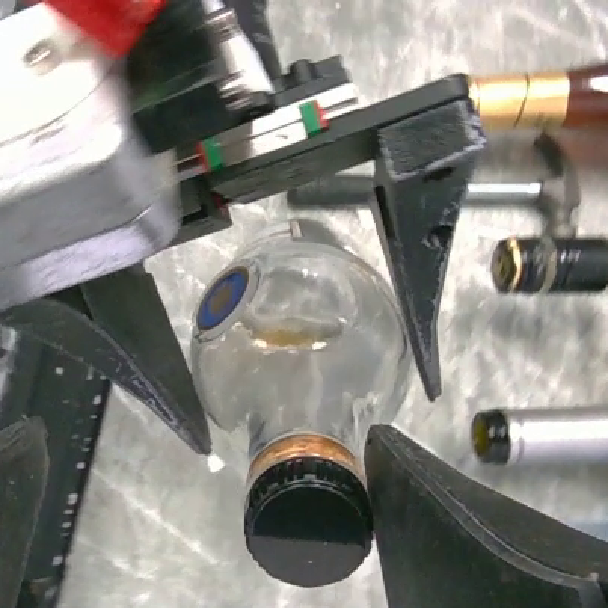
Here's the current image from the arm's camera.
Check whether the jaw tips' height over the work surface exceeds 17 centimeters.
yes

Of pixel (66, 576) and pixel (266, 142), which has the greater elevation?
pixel (266, 142)

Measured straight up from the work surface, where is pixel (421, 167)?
~25.2 centimeters

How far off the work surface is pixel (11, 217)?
~29.8 centimeters

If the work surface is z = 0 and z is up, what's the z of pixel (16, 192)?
~30.2 centimeters

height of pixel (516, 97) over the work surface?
~5.2 centimeters

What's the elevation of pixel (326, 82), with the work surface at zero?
~25.0 centimeters

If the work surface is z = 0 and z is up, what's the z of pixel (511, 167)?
~0.0 centimeters

